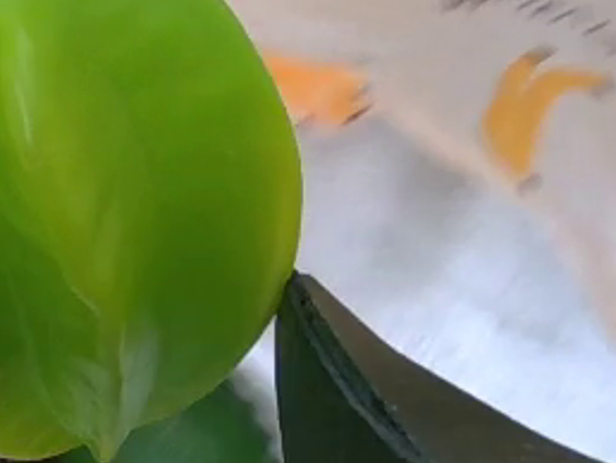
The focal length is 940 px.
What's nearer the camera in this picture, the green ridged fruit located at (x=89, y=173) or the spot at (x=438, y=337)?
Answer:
The green ridged fruit located at (x=89, y=173)
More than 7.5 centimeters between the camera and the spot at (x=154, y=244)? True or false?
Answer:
True
